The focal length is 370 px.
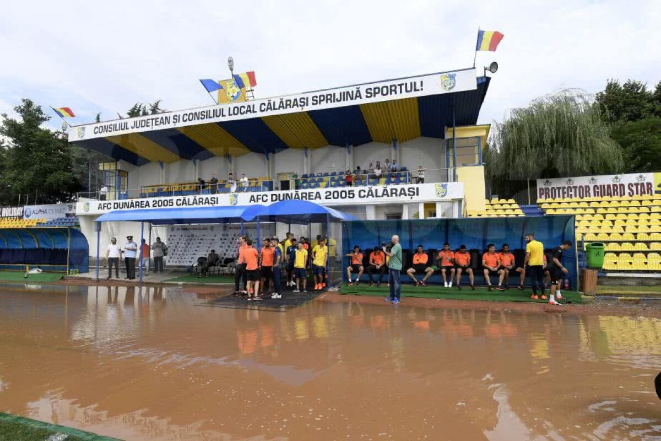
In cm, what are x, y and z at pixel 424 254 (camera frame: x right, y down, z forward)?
(295, 106, 1165)

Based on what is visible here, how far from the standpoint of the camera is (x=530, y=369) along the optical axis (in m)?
4.75

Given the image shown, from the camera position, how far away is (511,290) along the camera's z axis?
1041 cm

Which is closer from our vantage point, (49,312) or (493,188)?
(49,312)

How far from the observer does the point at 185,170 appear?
2366 centimetres

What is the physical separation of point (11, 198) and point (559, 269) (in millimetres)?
39703

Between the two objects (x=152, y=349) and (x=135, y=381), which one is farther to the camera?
(x=152, y=349)

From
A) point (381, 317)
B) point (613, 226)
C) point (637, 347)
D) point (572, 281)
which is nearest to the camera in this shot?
point (637, 347)

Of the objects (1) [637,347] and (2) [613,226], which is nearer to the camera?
(1) [637,347]

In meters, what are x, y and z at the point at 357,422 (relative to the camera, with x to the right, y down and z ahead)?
(0.25, 1.84, 3.39)

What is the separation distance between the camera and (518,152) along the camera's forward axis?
1989cm

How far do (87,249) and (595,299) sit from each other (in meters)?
20.4

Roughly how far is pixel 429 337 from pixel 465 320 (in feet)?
5.94

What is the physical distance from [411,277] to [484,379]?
7.15m

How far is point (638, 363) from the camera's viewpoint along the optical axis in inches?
192

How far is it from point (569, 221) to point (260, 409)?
33.7 feet

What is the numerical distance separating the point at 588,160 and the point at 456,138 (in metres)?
7.31

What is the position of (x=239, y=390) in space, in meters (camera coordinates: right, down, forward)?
(-1.01, 1.90, 4.15)

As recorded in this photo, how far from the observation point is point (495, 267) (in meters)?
10.8

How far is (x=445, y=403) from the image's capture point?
3754mm

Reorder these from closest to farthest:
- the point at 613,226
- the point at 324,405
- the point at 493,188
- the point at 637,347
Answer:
the point at 324,405, the point at 637,347, the point at 613,226, the point at 493,188

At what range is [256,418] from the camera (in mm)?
3477

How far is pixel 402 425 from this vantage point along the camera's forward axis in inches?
130
